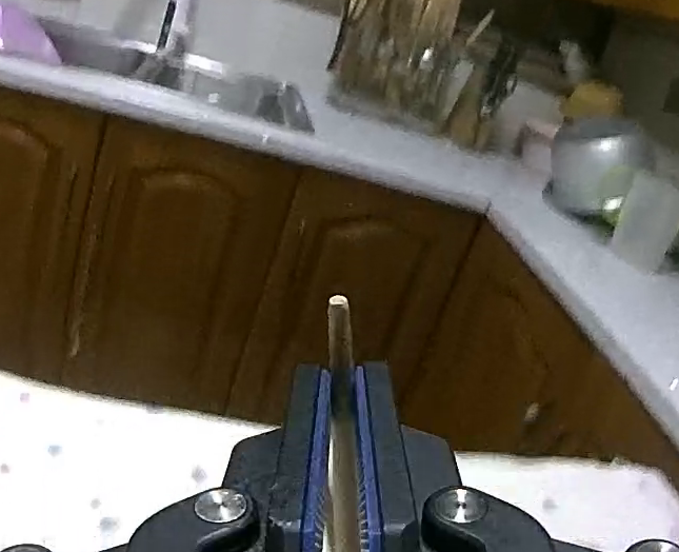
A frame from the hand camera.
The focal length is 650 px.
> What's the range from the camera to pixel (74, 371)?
approximately 4.1 feet
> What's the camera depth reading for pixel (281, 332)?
approximately 4.2 feet
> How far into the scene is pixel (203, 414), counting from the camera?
approximately 4.4 feet
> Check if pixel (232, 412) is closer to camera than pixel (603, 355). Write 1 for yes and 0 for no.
0
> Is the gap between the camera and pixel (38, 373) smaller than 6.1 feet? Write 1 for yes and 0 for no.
1
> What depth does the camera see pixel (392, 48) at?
approximately 4.6 feet
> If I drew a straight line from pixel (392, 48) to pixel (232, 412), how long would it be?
approximately 2.9 feet
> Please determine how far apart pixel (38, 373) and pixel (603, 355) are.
approximately 3.5 feet
